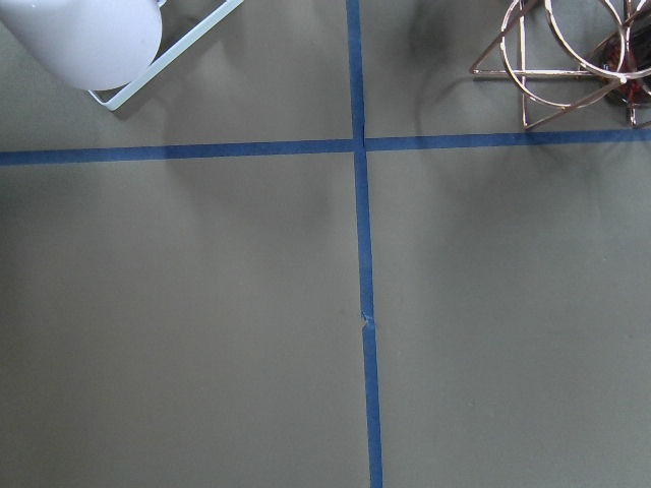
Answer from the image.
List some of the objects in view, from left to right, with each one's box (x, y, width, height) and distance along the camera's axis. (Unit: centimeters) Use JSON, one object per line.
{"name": "blue tape", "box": [0, 139, 353, 27], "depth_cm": 36.2}
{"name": "blue tape", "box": [346, 0, 37, 488], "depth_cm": 36.4}
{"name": "blue tape", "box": [366, 129, 285, 22], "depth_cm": 37.3}
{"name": "dark glass bottle", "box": [601, 15, 50, 92], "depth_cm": 37.0}

